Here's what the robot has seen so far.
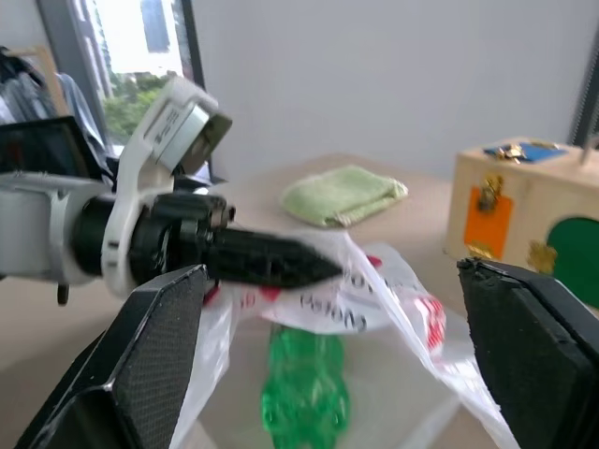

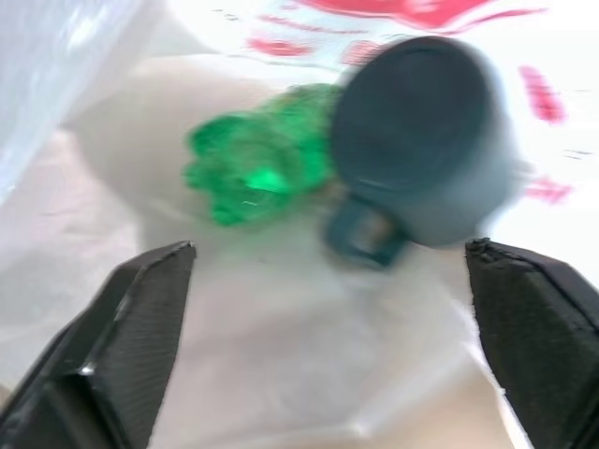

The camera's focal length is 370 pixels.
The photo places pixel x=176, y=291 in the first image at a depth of eighty-one millimetres.
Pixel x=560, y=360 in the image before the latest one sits sixty millimetres from the camera.
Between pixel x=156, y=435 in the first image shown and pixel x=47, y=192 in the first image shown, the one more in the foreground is pixel x=156, y=435 in the first image shown.
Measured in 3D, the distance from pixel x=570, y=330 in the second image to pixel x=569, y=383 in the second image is nine millimetres.
